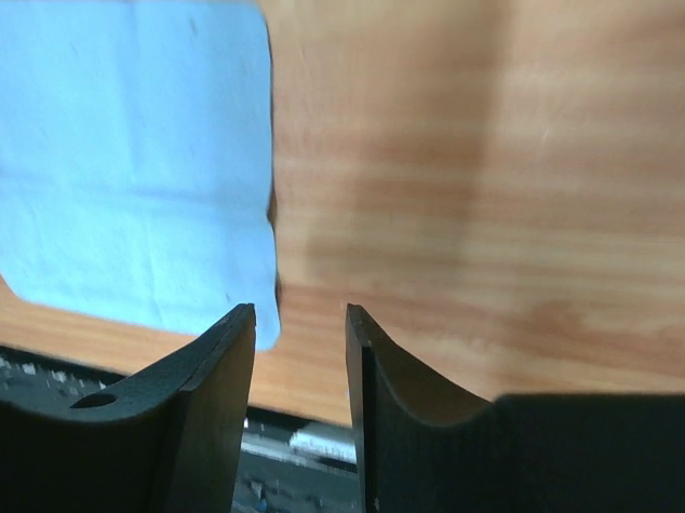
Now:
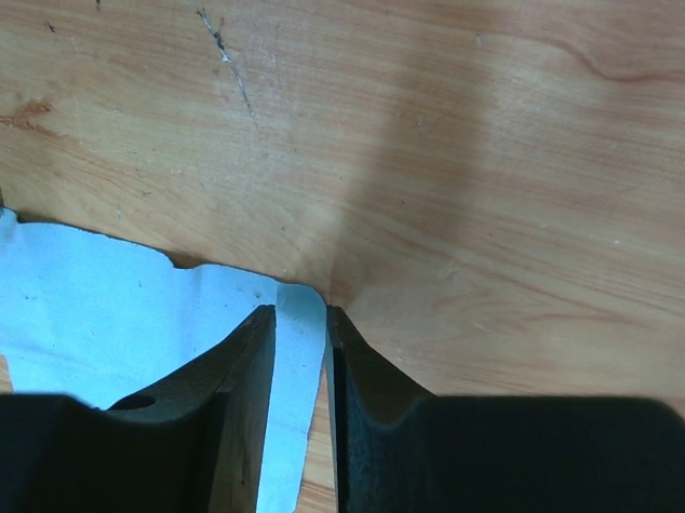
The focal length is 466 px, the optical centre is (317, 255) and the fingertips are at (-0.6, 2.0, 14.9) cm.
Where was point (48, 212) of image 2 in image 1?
out of view
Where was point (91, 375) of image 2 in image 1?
[54, 193]
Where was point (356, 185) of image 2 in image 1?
out of view
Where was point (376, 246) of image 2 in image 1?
out of view
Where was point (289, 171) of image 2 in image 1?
out of view
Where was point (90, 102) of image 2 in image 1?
out of view
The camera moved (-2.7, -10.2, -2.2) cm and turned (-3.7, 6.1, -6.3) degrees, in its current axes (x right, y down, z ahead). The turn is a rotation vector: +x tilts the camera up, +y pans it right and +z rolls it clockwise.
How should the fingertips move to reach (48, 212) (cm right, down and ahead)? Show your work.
Match in image 1: out of view, so can't triangulate
Depth by eye ≈ 16.1 cm
Right of the camera = (x - centre x) * depth / focal length = (48 - 317) * 16.1 / 466 = -9.3 cm
Down from the camera = (y - centre y) * depth / focal length = (212 - 255) * 16.1 / 466 = -1.5 cm
Offset = (right, down, depth) - fingertips = (-9.3, -1.5, 16.1) - (-0.6, 2.0, 14.9) = (-8.7, -3.5, 1.2) cm
Between the fingers? no
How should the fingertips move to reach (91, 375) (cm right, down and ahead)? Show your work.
Match in image 1: (54, 193)
Lens distortion: small
Without the rotation = (54, 193) rotated by (3.7, -6.1, 6.3) degrees = (-9, 123)
Disparity in y = 123 - 375 = -252 px
Pixels from centre = 123 - 255 = -132 px
Depth = (focal length * move down - pixels from centre * move ahead) / disparity = (466 * (-10.2) - (-132) * (-2.2)) / (-252) = (-4753.2 - 290.4) / (-252) = -5043.6 / (-252) = 20.0 cm
Right of the camera = (x - centre x) * depth / focal length = (91 - 317) * 20.0 / 466 = -9.7 cm
Down from the camera = (y - centre y) * depth / focal length = (375 - 255) * 20.0 / 466 = 5.2 cm
Offset = (right, down, depth) - fingertips = (-9.7, 5.2, 20.0) - (-0.6, 2.0, 14.9) = (-9.1, 3.2, 5.1) cm
Between the fingers? no
